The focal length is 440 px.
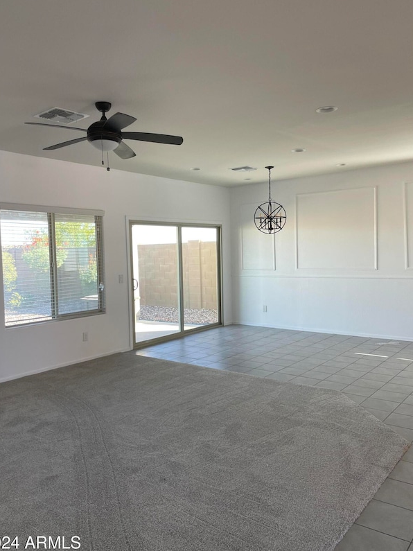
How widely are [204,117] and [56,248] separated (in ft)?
8.72

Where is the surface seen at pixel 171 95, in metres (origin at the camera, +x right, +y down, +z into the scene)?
(-0.27, -1.37, 3.30)

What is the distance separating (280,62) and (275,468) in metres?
2.61

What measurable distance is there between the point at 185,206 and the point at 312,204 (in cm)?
213

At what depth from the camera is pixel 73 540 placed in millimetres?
2140

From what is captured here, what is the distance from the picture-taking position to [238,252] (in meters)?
8.34

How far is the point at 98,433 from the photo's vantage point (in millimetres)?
3404

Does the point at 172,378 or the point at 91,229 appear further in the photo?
the point at 91,229

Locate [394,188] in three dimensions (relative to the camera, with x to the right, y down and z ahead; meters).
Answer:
(2.79, -1.29, 6.47)

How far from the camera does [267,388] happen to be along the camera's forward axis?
4.40 meters

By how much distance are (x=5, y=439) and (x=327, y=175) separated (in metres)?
5.89

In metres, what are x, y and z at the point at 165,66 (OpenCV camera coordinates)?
(-0.27, -1.35, 2.80)

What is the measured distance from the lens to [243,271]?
8295mm

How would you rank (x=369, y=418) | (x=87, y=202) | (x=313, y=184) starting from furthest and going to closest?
(x=313, y=184) > (x=87, y=202) > (x=369, y=418)

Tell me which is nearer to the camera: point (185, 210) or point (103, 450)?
point (103, 450)

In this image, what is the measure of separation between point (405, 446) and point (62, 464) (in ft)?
7.78

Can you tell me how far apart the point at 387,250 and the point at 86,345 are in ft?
15.1

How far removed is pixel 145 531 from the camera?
2.18 m

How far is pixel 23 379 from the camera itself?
4.95 meters

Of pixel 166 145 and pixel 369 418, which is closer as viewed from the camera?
pixel 369 418

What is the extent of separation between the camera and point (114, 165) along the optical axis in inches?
228

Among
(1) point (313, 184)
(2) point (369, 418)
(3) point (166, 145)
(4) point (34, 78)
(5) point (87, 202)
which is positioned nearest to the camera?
(4) point (34, 78)

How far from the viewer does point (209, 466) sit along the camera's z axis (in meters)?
2.84
